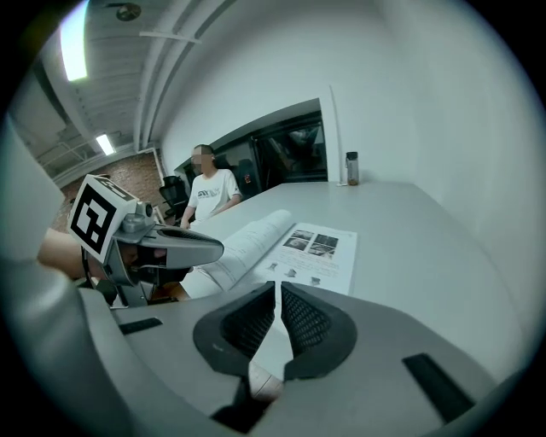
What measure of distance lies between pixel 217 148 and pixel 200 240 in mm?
2229

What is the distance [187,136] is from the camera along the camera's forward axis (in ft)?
5.53

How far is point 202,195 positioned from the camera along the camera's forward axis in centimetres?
111.0

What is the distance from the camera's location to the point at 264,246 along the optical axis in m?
0.28

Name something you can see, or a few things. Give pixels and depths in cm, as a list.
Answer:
- book (293, 247): 27.6 cm

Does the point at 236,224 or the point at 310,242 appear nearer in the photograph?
the point at 310,242

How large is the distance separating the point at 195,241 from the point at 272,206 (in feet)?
1.50

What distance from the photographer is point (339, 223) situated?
346 millimetres

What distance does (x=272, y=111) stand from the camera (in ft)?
2.87

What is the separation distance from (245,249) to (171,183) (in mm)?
2159

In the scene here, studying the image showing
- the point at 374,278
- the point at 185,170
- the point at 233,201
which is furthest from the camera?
the point at 185,170

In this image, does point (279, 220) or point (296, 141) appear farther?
point (296, 141)

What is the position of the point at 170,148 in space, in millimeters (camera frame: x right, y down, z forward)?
(-2421, -1644, 2247)

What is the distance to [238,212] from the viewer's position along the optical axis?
613 mm

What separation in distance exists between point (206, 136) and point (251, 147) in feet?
2.18

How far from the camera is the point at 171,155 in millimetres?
2322

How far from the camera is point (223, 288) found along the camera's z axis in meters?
0.19

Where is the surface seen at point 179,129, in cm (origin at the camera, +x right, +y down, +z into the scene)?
(-174.9, -164.6, 173.9)
